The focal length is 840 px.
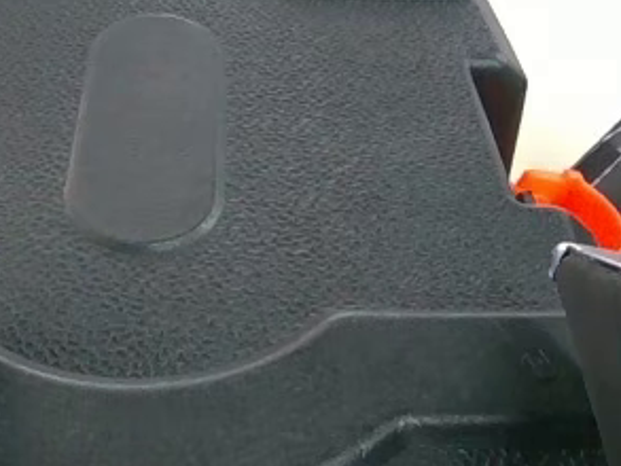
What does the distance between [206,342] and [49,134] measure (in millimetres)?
44

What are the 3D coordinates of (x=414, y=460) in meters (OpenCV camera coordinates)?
(0.011, 0.025, 0.093)

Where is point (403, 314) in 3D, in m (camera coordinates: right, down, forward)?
(0.011, 0.010, 0.103)

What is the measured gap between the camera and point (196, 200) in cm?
11.4

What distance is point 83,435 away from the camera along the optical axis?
88 millimetres

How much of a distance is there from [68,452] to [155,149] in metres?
0.049

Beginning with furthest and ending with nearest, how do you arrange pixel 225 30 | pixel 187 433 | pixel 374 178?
pixel 225 30 > pixel 374 178 > pixel 187 433

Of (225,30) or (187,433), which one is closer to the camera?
(187,433)

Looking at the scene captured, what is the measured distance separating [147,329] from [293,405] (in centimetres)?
2.0

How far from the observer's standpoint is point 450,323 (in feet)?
0.338

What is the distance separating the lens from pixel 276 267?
108 mm

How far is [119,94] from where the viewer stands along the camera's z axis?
0.419 ft

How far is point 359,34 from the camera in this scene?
14.4 cm

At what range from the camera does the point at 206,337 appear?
3.89 inches

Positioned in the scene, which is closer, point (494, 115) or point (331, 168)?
point (331, 168)

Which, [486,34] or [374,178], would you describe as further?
[486,34]

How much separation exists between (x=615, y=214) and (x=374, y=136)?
5.0cm

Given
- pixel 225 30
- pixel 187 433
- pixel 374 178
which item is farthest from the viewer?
pixel 225 30

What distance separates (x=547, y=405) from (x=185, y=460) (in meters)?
0.042

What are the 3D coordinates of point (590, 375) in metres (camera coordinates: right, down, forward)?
(0.029, 0.015, 0.092)

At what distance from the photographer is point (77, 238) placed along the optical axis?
0.108 meters

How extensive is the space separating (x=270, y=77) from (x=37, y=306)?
55 mm

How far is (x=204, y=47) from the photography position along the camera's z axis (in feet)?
0.450
